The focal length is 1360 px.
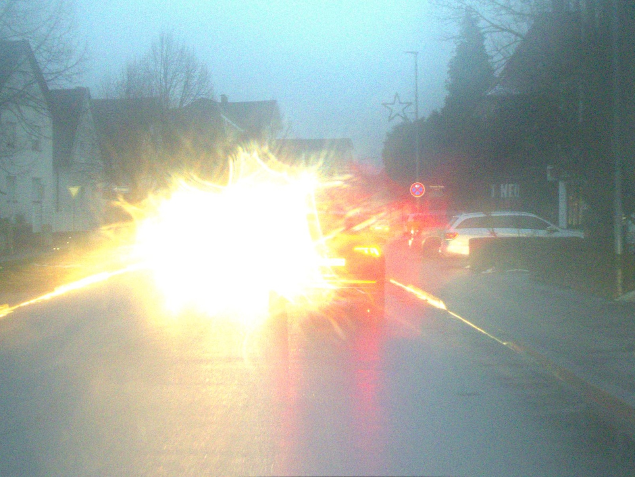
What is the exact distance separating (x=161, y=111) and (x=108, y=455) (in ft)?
199

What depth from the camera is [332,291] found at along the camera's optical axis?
20.0 meters

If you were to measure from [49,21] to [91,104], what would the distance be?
2.11 metres

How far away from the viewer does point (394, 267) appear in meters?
20.1

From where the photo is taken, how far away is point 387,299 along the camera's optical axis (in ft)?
65.9

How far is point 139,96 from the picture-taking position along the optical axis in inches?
2660

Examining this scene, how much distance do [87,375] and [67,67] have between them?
2000 cm

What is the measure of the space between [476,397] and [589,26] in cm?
1295

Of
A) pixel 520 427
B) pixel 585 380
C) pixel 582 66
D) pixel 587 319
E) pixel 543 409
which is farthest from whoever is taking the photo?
pixel 582 66

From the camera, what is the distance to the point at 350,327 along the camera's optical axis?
19.9m

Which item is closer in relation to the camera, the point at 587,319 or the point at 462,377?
the point at 462,377

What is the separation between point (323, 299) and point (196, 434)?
408 inches

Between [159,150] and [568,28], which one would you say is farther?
[159,150]

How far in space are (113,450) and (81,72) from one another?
24.2 meters

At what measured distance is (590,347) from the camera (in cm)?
1480

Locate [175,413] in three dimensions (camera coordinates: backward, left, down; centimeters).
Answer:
(-1059, 111, 135)

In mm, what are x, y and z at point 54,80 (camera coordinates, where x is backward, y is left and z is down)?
(-32177, 6195, -3688)

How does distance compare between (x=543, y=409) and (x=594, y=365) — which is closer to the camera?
(x=543, y=409)

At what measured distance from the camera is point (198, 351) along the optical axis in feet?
51.2

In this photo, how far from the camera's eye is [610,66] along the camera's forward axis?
23.5 m

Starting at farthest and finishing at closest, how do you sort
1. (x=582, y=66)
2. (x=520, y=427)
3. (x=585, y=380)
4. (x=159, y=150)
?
(x=159, y=150) > (x=582, y=66) > (x=585, y=380) > (x=520, y=427)

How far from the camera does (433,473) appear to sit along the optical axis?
829cm

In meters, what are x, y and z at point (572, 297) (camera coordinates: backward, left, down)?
(-24.79, -4.66, 1.08)
